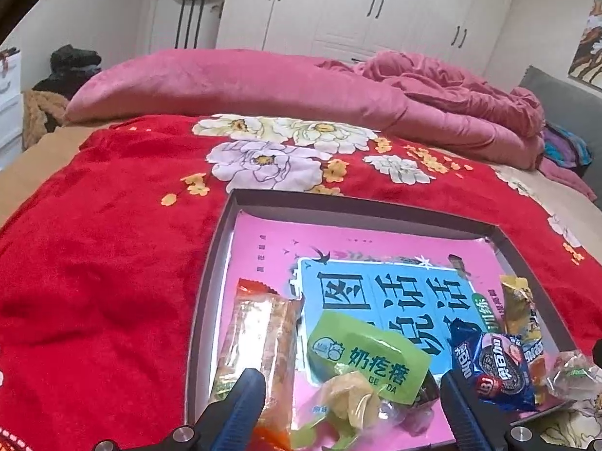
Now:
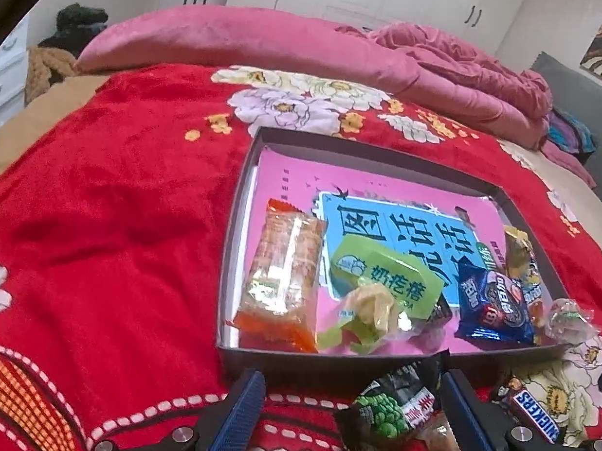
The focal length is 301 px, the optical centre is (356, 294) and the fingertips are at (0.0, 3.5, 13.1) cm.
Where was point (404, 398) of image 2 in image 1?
out of view
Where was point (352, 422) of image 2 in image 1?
out of view
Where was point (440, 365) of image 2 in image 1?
out of view
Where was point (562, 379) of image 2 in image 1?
[568, 434]
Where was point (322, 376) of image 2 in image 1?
out of view
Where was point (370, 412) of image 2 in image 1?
out of view
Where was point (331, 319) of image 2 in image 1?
[305, 413]
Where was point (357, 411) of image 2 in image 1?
out of view
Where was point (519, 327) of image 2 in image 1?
[517, 393]
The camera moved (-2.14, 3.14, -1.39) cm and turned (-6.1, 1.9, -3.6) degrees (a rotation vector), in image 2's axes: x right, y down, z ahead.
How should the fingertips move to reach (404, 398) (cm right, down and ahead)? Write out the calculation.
Match in image 1: out of view, so can't triangulate
Estimated depth ≈ 14.4 cm
Right of the camera ≈ 2.5 cm
Down from the camera ≈ 5.2 cm
Offset = (right, down, depth) - fingertips = (2.5, 5.2, 14.4) - (0.0, 3.5, 13.1) = (2.5, 1.7, 1.3) cm
Between the fingers? no
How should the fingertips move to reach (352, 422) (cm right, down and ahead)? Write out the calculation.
Match in image 1: out of view, so can't triangulate
Estimated depth ≈ 12.2 cm
Right of the camera ≈ -0.2 cm
Down from the camera ≈ 5.5 cm
Offset = (right, down, depth) - fingertips = (-0.2, 5.5, 12.2) - (0.0, 3.5, 13.1) = (-0.2, 2.0, -0.9) cm
Between the fingers? maybe
